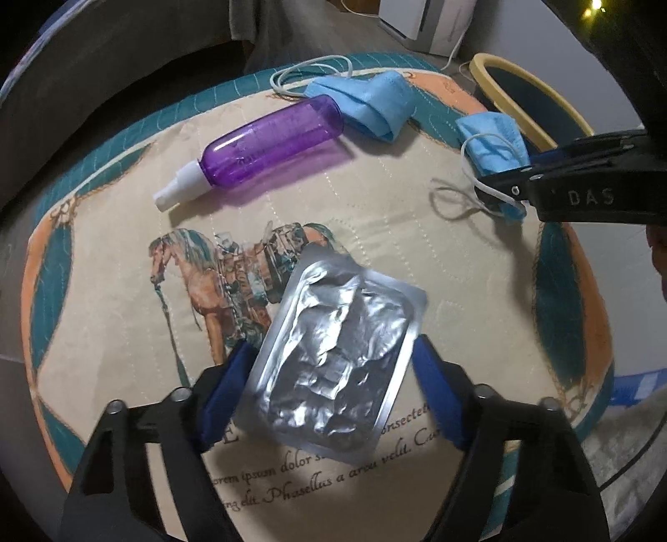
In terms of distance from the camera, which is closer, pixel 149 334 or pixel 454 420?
pixel 454 420

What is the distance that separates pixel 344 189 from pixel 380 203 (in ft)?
0.076

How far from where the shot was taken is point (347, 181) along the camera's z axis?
15.0 cm

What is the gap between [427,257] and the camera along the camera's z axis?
0.136 metres

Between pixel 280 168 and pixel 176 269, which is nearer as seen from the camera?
pixel 176 269

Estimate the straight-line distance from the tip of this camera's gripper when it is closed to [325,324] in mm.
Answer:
15

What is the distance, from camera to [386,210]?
0.144 metres

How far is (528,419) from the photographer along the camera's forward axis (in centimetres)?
5.4

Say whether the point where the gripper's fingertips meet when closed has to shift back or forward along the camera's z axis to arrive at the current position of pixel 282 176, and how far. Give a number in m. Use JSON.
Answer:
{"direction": "forward", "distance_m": 0.019}

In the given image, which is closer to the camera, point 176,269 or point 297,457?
point 297,457

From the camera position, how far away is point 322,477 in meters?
0.098

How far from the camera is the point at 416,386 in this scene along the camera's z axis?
0.114 meters

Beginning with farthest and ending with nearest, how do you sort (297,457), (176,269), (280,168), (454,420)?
(280,168) > (176,269) > (297,457) > (454,420)

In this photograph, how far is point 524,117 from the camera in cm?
14.8

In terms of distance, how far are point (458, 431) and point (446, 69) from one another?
3.399ft

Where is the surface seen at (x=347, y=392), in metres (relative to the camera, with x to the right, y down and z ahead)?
(0.006, 0.055, 0.112)

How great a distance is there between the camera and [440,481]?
0.315 feet

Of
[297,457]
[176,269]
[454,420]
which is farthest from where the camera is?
[176,269]

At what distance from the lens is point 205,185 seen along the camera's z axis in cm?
13.0

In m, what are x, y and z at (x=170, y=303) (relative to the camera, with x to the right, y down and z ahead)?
(-0.092, 0.016, 0.123)

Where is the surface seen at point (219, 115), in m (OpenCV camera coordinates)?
(-0.091, -0.126, 0.159)

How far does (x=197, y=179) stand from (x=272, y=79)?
11.9cm

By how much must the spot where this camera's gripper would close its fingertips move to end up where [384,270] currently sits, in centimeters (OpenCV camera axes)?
(2.6, -3.7, 0.2)

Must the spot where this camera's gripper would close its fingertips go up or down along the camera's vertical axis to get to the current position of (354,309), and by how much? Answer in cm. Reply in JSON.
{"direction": "up", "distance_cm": 1.8}

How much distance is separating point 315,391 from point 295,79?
230 mm

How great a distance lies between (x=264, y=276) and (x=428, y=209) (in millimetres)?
103

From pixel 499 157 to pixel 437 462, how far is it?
0.606ft
